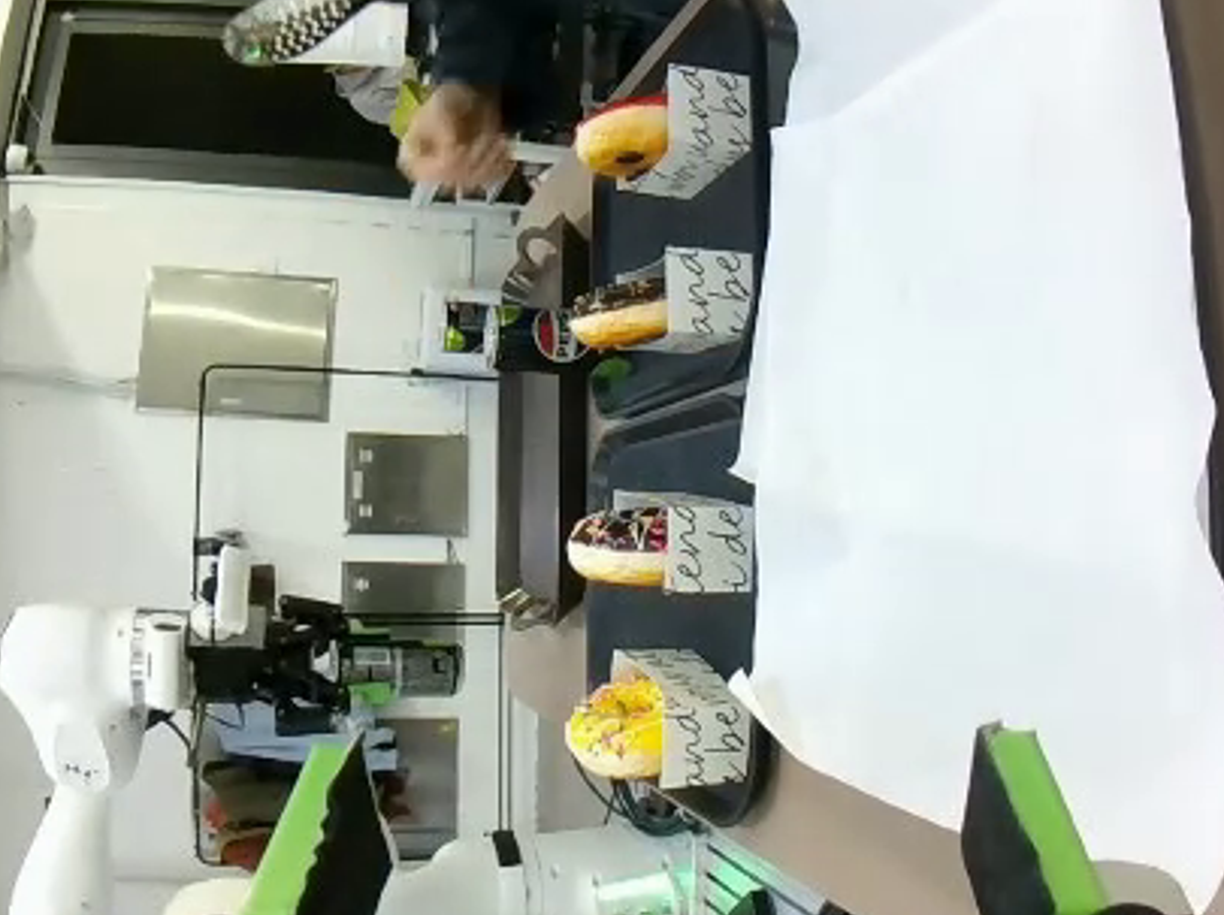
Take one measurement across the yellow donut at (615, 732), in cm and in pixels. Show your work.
Physical size ≈ 5.6 cm
Edge pixels: (615, 683), (615, 777)
Size in pixels = 777 − 683 = 94 px
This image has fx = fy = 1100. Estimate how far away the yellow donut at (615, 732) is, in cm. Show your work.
Distance from the camera = focal length × physical size ÷ size in pixels = 1100 × 5.6 ÷ 94 = 65.5 cm
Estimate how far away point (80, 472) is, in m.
3.734
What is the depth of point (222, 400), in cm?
389.3
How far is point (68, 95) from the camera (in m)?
3.707
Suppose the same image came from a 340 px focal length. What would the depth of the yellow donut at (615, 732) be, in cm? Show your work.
Distance from the camera = focal length × physical size ÷ size in pixels = 340 × 5.6 ÷ 94 = 20.3 cm
